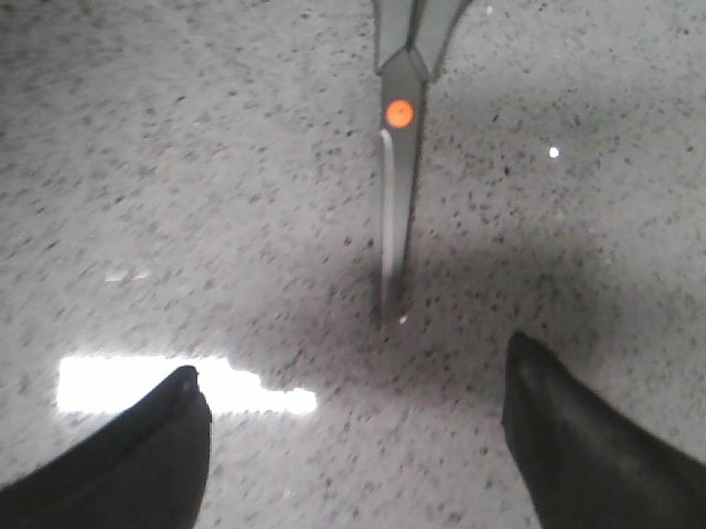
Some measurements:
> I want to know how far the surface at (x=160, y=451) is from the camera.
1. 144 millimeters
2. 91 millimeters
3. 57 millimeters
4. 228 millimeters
2
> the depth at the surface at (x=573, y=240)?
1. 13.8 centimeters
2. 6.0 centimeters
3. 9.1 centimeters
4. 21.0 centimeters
4
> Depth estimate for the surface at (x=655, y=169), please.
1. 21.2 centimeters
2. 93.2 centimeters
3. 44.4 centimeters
1
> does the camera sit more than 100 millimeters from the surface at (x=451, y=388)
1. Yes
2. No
1
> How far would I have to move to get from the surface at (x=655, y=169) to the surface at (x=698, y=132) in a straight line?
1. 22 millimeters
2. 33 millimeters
1
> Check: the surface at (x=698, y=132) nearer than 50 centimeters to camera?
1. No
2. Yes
2
